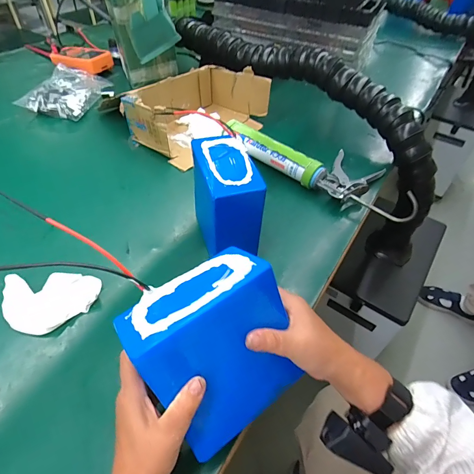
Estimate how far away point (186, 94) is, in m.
0.694
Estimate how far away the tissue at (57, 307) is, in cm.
44.3
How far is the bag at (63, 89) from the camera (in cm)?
84.5
